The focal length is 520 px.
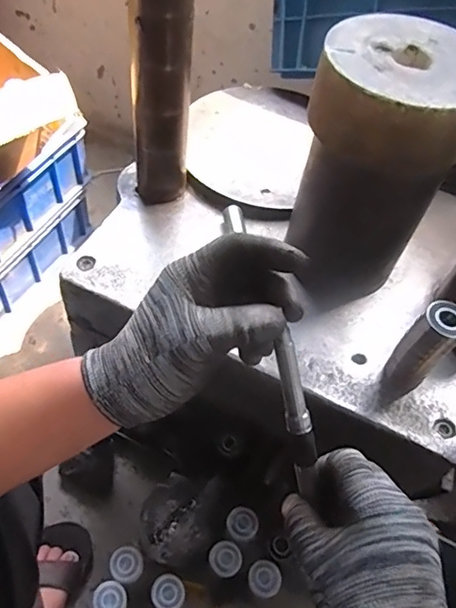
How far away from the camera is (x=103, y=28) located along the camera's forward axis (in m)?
1.173

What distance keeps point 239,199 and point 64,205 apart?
51.9cm

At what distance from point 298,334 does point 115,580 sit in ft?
1.382

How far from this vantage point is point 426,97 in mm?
403

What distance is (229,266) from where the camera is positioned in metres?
0.339

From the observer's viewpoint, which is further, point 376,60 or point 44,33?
point 44,33

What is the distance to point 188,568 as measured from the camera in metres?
0.807

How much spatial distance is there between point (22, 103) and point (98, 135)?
2.128 ft

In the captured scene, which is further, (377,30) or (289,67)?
(289,67)

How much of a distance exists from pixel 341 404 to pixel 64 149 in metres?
0.720

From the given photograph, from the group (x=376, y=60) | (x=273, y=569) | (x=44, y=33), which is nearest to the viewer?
(x=376, y=60)

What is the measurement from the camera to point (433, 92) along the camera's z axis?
407mm

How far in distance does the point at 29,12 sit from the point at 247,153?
0.873 meters

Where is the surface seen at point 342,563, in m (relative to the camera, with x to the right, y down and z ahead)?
(0.070, 0.160, 0.329)

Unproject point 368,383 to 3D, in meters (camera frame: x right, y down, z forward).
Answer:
(0.144, 0.081, 0.542)

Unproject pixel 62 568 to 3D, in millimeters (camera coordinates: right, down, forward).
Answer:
(-243, 389, 764)

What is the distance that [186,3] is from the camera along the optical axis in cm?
47.4

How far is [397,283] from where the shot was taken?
2.028 ft

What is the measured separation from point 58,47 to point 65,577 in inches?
46.01

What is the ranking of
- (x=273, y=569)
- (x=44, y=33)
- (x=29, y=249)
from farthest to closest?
(x=44, y=33) → (x=29, y=249) → (x=273, y=569)

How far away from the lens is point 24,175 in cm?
88.5

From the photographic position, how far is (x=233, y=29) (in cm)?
107.7

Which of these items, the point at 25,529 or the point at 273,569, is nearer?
the point at 25,529
